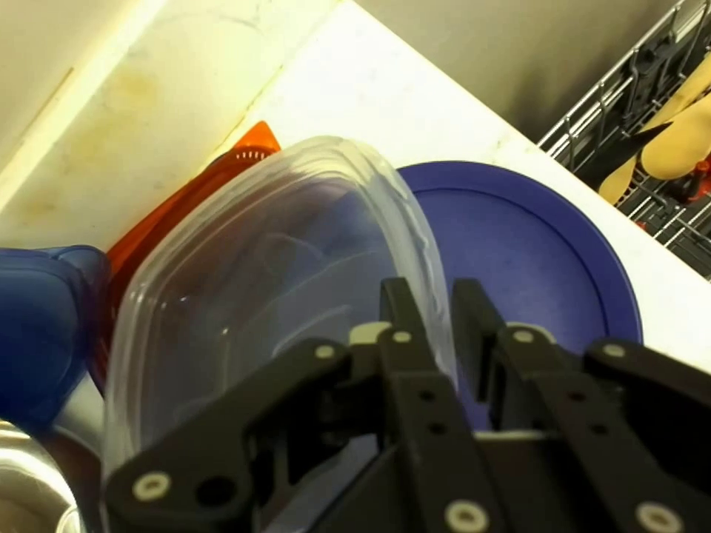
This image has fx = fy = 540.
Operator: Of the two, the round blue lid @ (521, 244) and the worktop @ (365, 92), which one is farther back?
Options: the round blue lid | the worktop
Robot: the worktop
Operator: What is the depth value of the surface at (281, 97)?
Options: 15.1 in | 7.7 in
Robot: 15.1 in
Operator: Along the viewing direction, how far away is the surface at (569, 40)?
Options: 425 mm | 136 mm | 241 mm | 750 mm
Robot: 750 mm
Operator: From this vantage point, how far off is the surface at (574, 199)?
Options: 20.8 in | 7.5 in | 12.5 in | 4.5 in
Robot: 12.5 in
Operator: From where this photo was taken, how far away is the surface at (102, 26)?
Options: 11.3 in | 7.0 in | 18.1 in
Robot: 11.3 in
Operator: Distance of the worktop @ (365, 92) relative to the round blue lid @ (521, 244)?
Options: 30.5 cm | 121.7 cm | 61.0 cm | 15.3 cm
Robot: 15.3 cm
